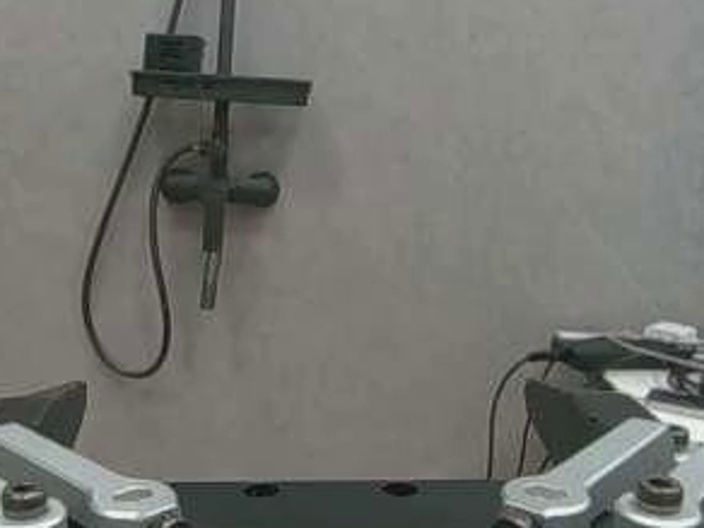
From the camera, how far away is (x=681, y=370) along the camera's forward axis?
4.575 ft

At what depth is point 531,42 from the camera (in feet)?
5.209

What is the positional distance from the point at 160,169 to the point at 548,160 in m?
0.653

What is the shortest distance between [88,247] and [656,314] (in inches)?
38.51

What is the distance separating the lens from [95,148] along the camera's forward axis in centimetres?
156.9

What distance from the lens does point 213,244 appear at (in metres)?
1.478

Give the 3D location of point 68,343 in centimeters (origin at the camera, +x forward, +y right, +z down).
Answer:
(162.5, -49.1, 13.8)

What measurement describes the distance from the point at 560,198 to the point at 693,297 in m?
0.285

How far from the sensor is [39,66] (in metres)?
1.538

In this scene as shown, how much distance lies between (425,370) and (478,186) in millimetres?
328

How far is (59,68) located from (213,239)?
40.4 cm

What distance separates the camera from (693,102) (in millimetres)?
1623

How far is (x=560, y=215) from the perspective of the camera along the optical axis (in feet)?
5.391

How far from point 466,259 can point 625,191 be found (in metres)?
0.289

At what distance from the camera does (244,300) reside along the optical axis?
1.633 m

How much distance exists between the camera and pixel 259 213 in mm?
1609

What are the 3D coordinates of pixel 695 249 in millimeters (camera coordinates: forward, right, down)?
(1669, 578, -28)

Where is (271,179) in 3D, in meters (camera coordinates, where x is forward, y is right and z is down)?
(1.578, -0.136, -0.142)
